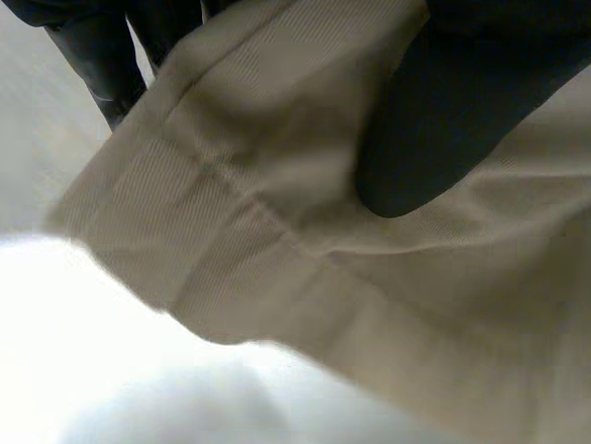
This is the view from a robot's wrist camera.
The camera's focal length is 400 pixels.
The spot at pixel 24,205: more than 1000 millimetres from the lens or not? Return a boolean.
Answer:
false
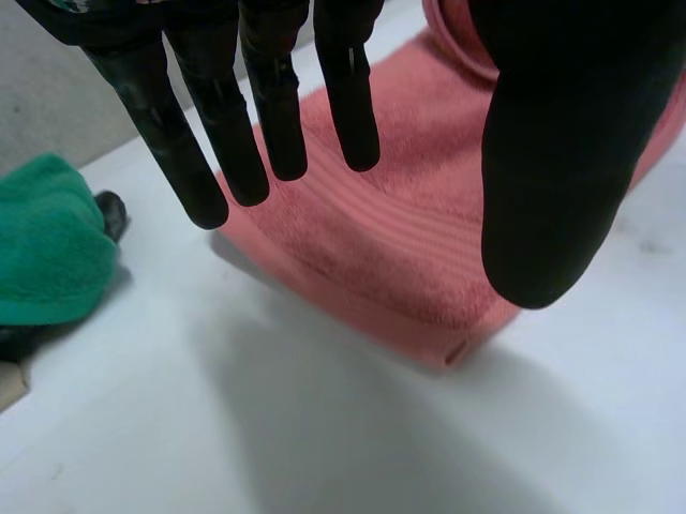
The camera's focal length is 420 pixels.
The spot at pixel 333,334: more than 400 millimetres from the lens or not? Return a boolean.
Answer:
false
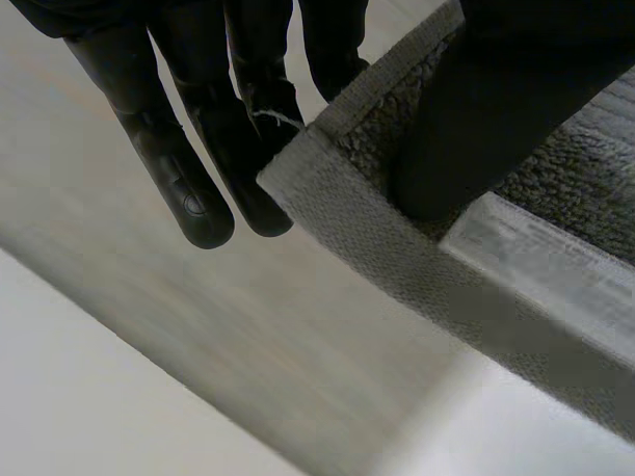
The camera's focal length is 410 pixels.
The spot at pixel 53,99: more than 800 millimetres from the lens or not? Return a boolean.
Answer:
false
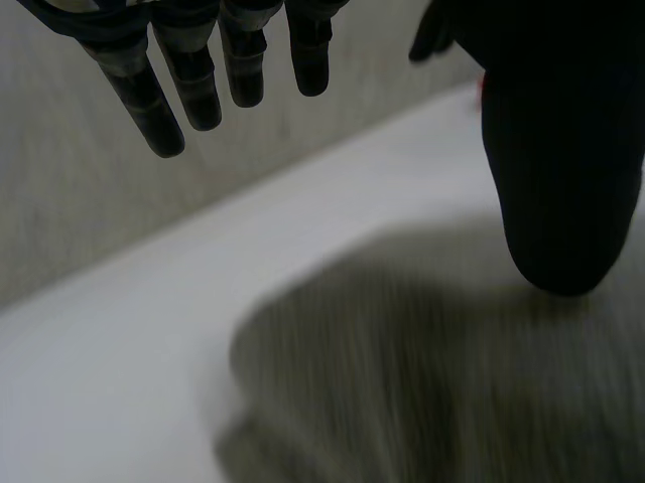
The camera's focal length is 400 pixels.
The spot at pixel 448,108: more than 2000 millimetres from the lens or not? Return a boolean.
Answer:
false
